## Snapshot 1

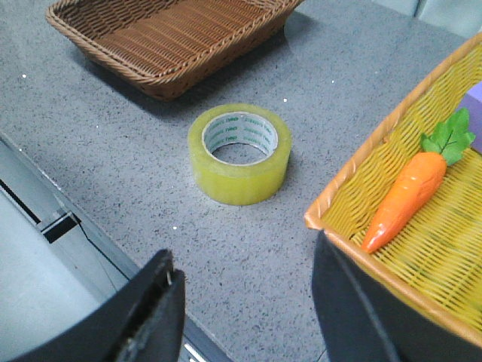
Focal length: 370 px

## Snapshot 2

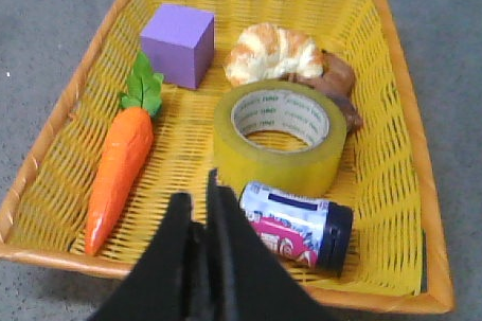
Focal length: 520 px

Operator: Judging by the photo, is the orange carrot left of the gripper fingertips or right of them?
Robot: left
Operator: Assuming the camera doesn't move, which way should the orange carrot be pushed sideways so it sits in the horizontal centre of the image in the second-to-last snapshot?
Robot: left
